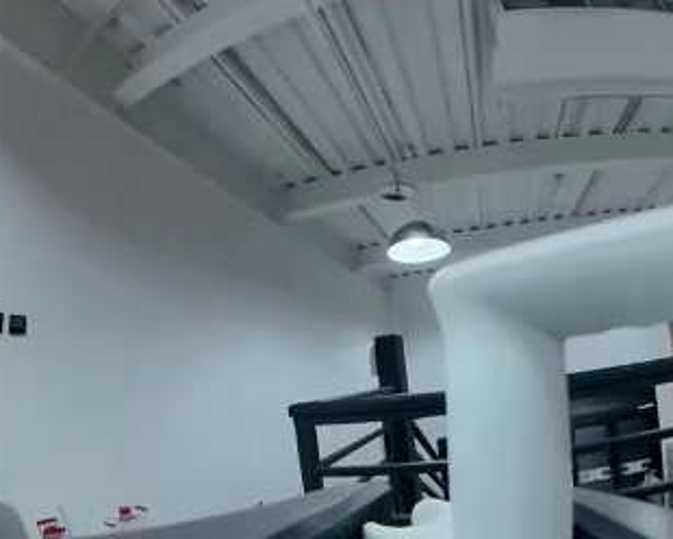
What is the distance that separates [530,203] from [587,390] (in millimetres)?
3650

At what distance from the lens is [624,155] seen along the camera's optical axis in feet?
7.030

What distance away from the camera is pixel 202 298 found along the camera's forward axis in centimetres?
254.3

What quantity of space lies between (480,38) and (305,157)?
177.8 cm

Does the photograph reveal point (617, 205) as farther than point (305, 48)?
Yes

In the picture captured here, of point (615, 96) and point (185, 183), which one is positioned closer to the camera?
point (615, 96)

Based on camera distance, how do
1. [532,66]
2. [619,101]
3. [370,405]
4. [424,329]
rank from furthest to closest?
1. [424,329]
2. [619,101]
3. [532,66]
4. [370,405]

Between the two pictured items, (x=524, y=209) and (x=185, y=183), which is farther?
(x=524, y=209)

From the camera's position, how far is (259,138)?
2.883 m

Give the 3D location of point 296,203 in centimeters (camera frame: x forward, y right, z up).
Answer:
(349.3, -41.2, 66.2)

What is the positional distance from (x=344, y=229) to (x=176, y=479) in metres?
3.452

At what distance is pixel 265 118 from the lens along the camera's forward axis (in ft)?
8.746

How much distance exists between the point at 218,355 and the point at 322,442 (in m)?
1.653

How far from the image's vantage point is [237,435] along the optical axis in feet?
8.102

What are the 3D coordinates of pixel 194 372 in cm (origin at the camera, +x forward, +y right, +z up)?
(231.0, -101.7, -67.5)

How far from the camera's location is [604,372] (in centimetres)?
69.0

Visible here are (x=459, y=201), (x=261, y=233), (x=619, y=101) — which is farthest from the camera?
(x=459, y=201)

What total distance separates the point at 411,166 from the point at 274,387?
2.388 meters

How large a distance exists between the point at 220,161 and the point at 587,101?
3.015 meters

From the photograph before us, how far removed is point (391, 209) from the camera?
4065mm

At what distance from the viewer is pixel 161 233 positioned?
2311 mm

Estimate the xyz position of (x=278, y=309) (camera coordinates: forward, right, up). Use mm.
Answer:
(3335, -563, -380)

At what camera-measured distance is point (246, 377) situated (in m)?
2.742
